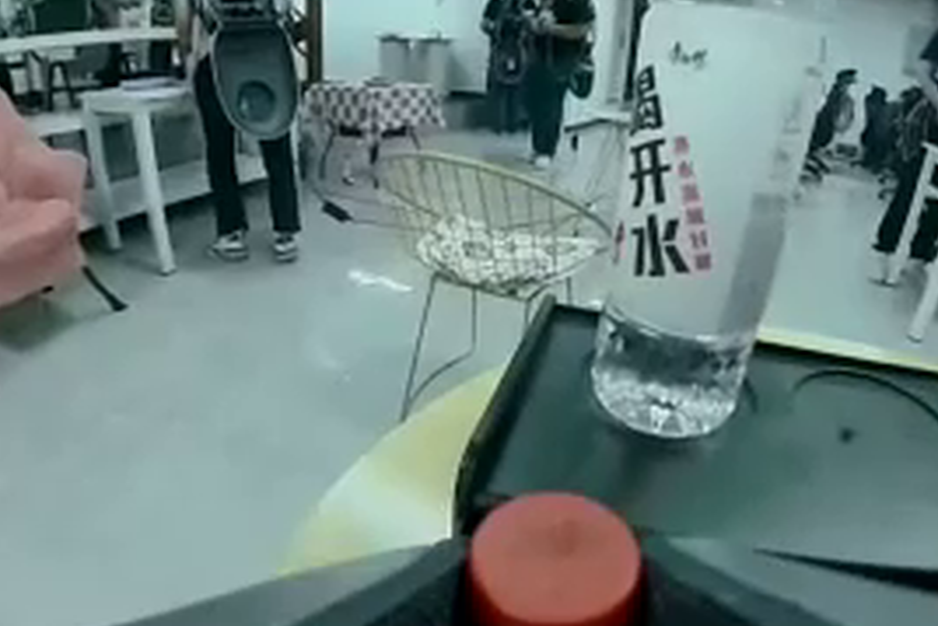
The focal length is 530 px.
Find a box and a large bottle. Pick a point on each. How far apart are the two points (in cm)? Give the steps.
Box: at (876, 480), depth: about 18.4 cm
Large bottle: at (705, 162), depth: about 15.8 cm
Difference in the image plane: about 14.4 cm
Depth difference = 18.4 - 15.8 = 2.6 cm
Straight-line distance = sqrt(difference in the image plane^2 + depth difference^2) = sqrt(14.4^2 + 2.6^2) = 14.6 cm
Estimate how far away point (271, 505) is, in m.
1.106
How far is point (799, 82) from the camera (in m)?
0.142
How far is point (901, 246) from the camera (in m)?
2.481
